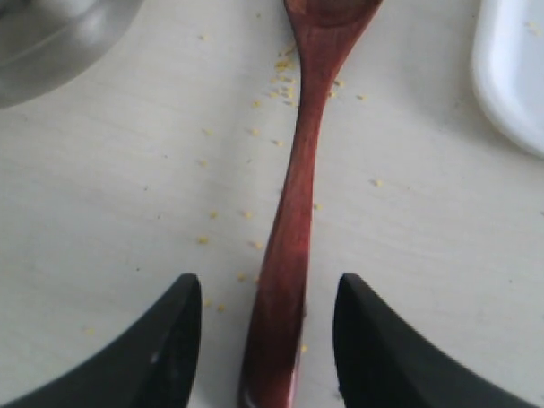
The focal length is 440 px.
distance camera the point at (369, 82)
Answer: 0.161 meters.
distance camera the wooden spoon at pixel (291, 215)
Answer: 0.143 meters.
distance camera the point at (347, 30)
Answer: 0.160 meters.
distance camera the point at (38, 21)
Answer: 0.102 meters.
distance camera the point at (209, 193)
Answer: 0.149 meters.
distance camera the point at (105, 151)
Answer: 0.153 meters.
